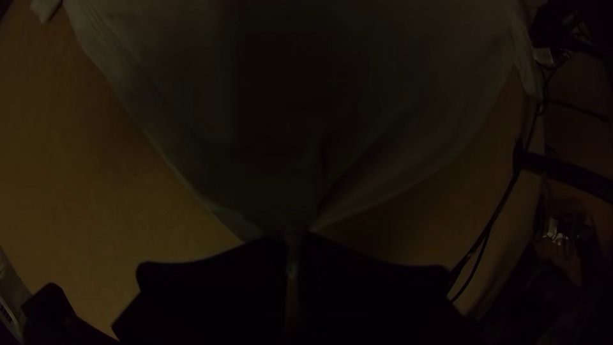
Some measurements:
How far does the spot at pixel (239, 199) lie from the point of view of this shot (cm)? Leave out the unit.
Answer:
10.3
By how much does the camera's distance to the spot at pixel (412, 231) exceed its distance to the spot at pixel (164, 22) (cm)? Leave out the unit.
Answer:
7.4
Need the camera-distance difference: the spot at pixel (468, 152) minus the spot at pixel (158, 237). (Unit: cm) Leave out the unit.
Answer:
4.3
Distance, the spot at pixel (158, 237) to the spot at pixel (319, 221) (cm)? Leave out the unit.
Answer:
9.3
